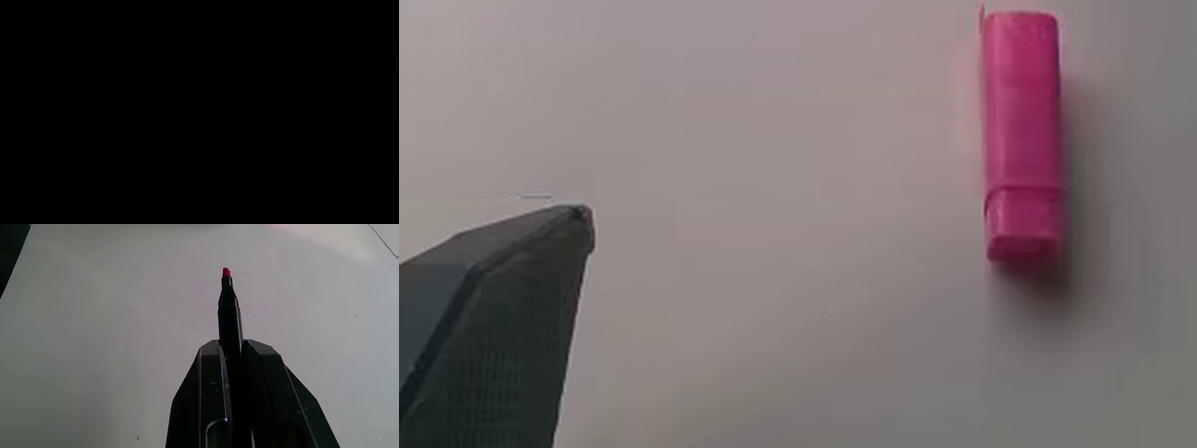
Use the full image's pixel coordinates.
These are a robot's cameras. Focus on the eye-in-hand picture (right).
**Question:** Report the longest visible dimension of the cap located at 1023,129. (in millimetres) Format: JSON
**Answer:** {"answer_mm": 35}

